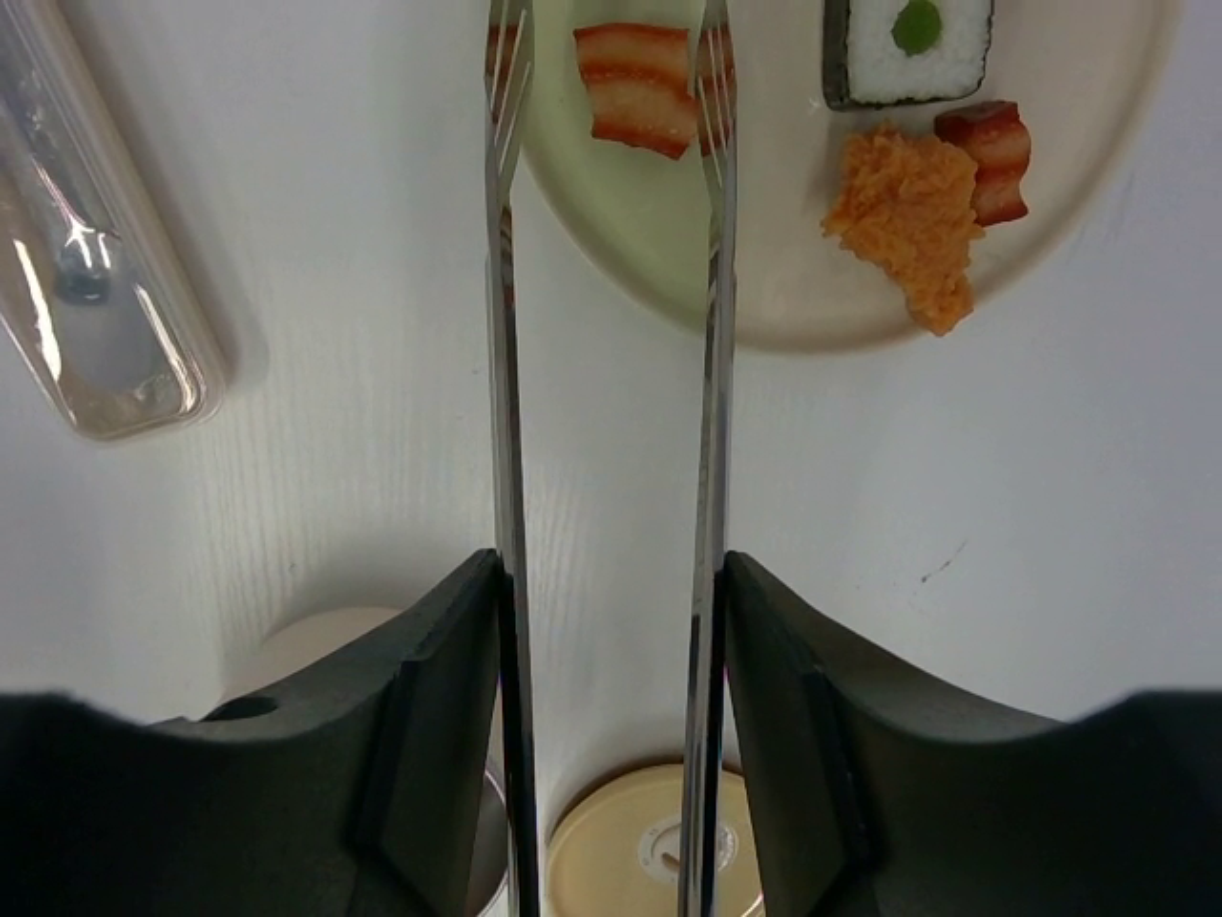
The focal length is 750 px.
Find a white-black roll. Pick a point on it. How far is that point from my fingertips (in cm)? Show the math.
Where the fingertips would meet: pixel (609, 564), depth ≈ 14.9 cm
White-black roll: pixel (909, 48), depth ≈ 20.7 cm
Ahead = object depth - fingertip depth = 20.7 - 14.9 = 5.8 cm
Right of the fingertips ≈ 8.3 cm
Down from the fingertips ≈ -13.6 cm
Distance = √(ahead² + right² + down²) = √(5.8² + 8.3² + (-13.6)²) = 17.0 cm
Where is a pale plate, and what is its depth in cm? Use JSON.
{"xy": [764, 287], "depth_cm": 25.1}
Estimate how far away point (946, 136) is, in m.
0.231
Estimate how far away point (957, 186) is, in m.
0.210
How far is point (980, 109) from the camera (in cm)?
22.8
